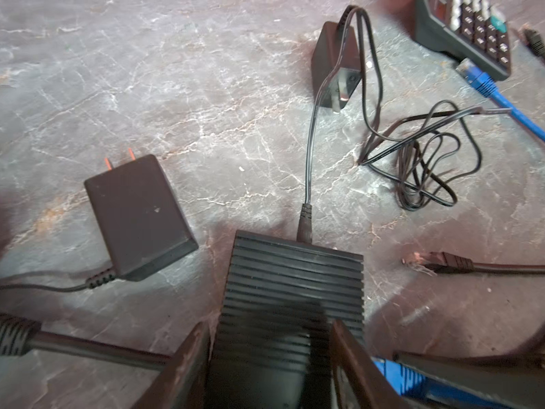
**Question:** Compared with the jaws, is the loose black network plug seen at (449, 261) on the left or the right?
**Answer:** Right.

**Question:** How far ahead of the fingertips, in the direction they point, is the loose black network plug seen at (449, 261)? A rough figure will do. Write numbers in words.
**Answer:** Five centimetres.

